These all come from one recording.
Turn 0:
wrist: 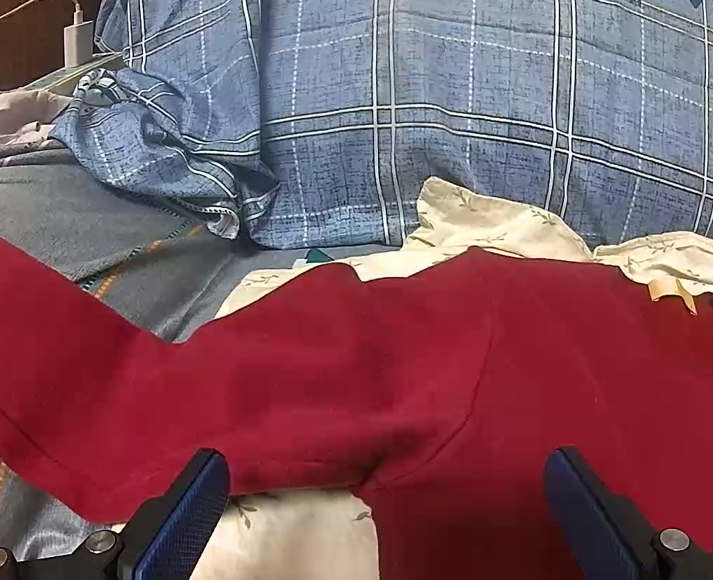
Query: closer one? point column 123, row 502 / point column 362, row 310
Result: Point column 123, row 502
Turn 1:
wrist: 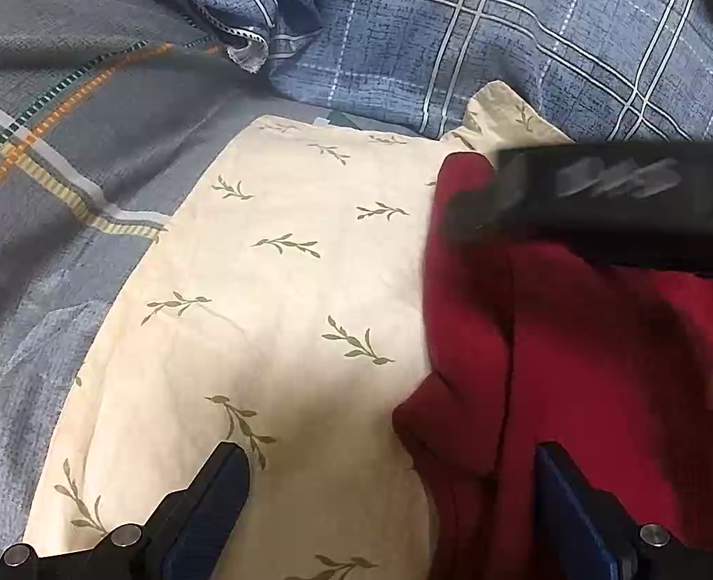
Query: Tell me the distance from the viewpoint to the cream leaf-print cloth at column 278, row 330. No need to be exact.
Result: 14 centimeters
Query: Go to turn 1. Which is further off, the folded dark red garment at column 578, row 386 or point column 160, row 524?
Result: The folded dark red garment at column 578, row 386
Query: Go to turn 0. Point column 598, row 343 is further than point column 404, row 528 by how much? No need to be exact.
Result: 7 centimeters
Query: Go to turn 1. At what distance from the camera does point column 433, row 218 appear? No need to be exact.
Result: 20 centimeters
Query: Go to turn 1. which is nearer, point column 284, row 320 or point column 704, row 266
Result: Point column 704, row 266
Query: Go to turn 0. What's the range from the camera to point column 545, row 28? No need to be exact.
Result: 29 centimeters
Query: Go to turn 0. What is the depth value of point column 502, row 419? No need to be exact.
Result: 17 centimeters
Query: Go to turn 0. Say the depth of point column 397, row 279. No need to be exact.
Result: 26 centimeters
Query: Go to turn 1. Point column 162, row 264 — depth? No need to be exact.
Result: 16 centimeters
